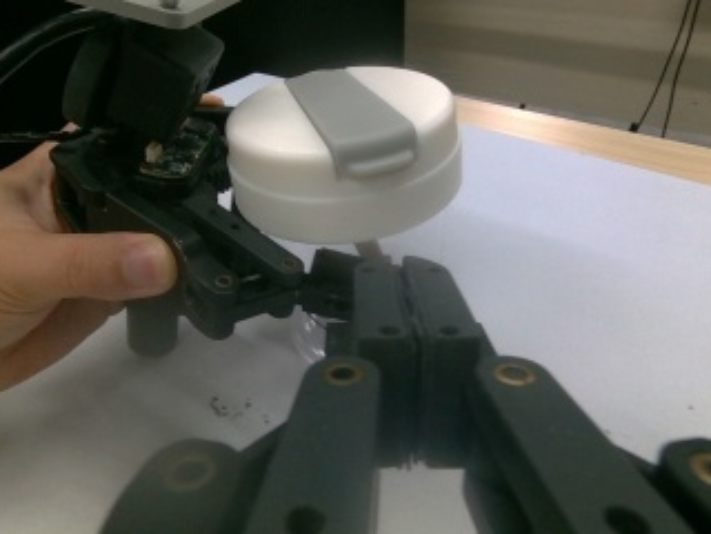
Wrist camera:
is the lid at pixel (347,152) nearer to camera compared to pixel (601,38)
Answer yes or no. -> Yes.
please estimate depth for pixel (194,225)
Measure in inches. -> 6 in.
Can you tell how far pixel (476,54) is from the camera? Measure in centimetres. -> 149 cm.
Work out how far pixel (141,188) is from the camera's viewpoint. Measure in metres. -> 0.15 m.
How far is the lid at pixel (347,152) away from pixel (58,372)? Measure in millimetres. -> 194 mm.
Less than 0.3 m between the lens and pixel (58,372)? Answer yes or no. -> Yes.
